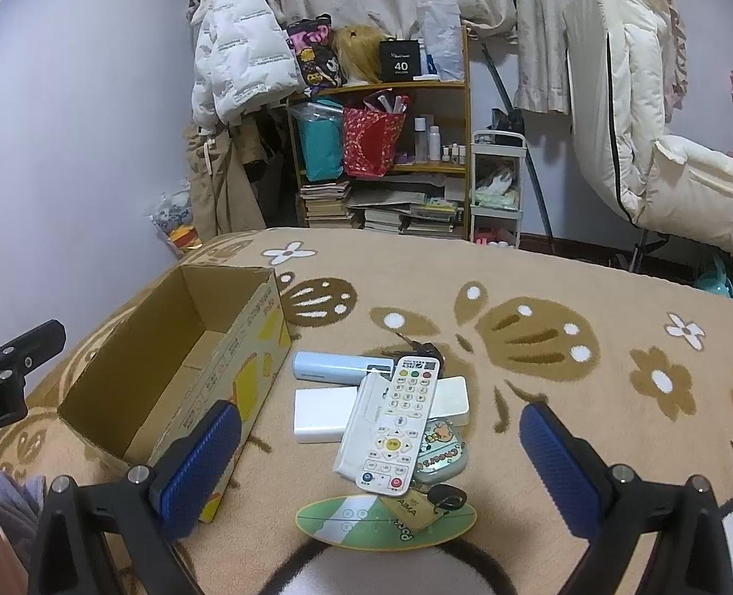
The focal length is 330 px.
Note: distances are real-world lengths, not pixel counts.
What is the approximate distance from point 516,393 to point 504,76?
1.331 m

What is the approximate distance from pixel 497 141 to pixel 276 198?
3.176ft

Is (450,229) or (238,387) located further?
(450,229)

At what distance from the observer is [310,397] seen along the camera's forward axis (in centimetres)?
31.1

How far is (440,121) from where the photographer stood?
119.8 cm

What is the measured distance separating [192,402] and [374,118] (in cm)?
105.5

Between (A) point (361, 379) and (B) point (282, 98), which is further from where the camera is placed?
(B) point (282, 98)

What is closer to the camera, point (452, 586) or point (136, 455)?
point (452, 586)

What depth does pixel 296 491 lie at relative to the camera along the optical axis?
0.827ft

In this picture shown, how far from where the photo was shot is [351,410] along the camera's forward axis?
0.300 metres

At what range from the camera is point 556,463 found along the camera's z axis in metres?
0.072

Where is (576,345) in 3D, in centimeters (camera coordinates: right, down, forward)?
(26.4, 5.8, 34.9)

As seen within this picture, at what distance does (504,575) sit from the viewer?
16.6cm

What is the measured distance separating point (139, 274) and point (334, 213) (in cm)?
92.8

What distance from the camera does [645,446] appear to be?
21.6cm

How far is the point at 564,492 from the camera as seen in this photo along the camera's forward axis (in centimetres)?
6.5

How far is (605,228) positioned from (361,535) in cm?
160.1

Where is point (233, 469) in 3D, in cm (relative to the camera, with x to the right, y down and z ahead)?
(-13.2, 16.7, 27.0)

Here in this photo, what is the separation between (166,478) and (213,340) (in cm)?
38.8

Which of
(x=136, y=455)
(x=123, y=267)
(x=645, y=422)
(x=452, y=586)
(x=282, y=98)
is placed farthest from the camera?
(x=123, y=267)

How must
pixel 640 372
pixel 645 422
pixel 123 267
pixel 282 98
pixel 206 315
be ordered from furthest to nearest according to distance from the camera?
pixel 123 267 > pixel 282 98 > pixel 206 315 > pixel 640 372 > pixel 645 422

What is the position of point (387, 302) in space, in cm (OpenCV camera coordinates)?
(3.0, 0.6, 46.4)

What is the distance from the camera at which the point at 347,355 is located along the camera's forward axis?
0.358 metres
